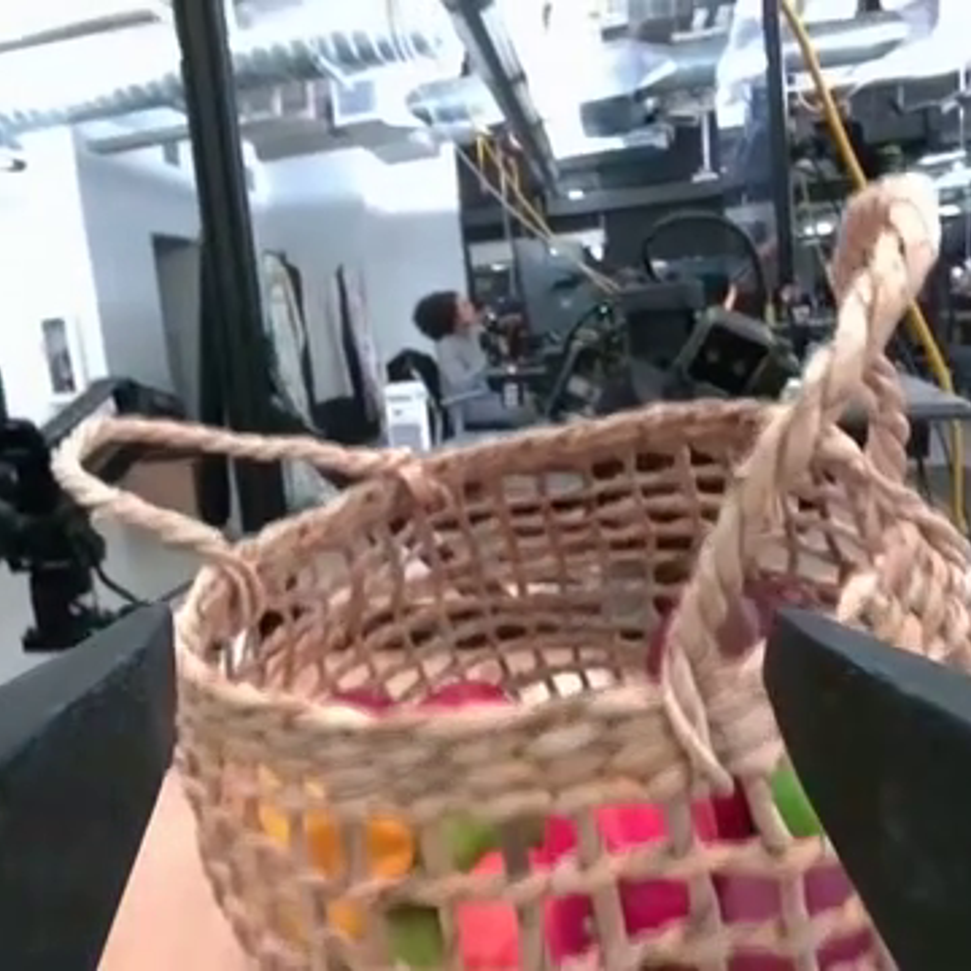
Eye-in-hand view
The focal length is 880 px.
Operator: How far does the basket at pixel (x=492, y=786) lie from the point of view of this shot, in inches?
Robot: Around 8 inches
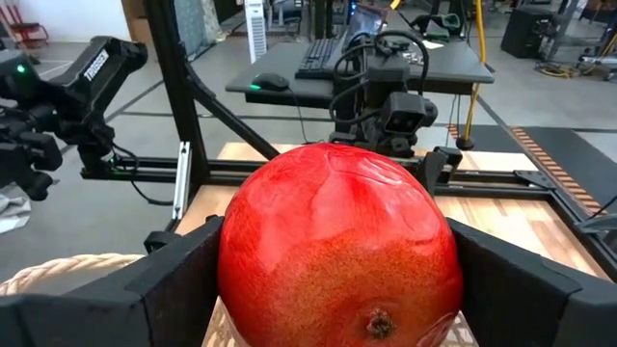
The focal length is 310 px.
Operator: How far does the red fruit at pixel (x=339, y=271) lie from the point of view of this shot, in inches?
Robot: Around 3 inches
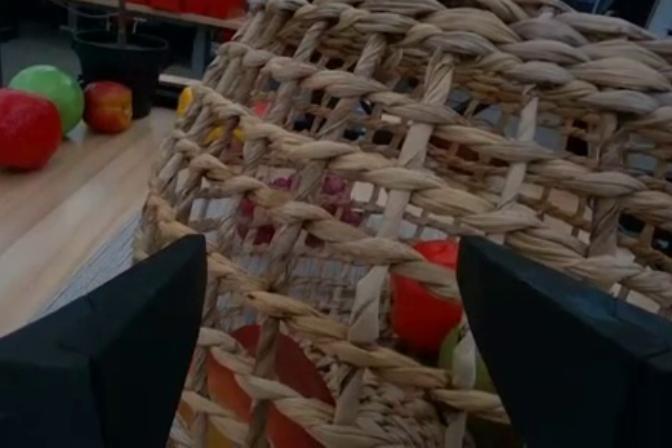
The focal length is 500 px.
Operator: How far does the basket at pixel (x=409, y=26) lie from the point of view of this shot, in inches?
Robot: Around 6 inches
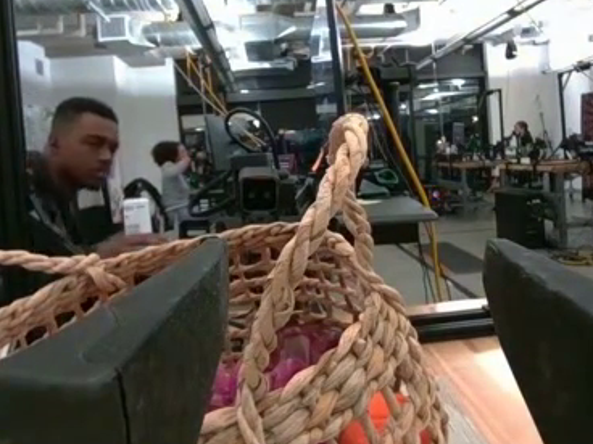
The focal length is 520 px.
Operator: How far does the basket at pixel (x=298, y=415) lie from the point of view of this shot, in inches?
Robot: Around 8 inches
